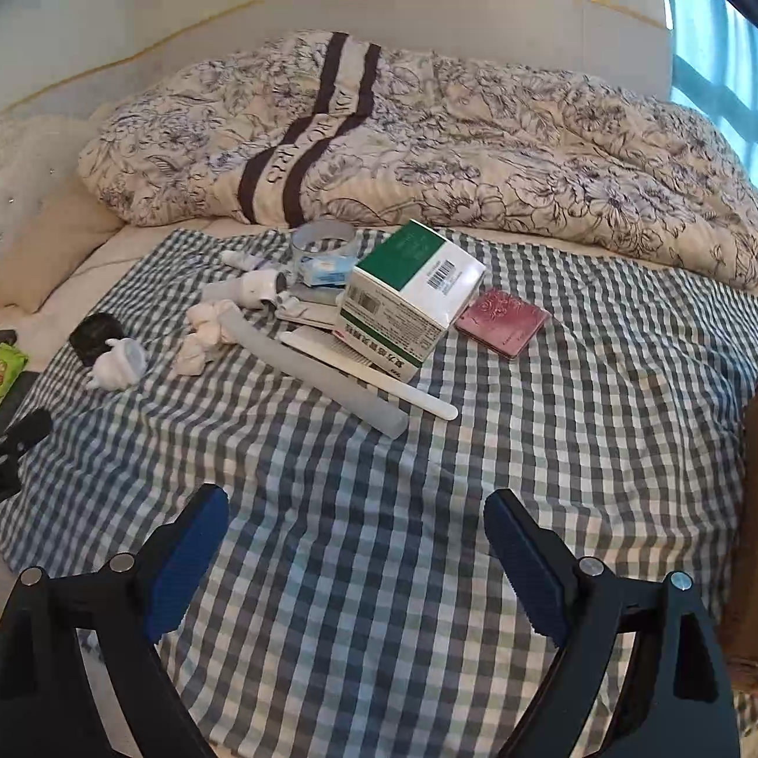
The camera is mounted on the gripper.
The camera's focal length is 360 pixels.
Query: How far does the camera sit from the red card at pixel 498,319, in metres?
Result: Depth: 0.312 metres.
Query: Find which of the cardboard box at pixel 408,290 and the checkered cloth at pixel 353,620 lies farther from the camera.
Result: The cardboard box is more distant.
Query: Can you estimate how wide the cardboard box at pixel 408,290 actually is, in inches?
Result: Somewhere near 2.9 inches.
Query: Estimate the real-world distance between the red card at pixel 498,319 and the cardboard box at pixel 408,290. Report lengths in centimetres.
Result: About 12.7 centimetres apart.
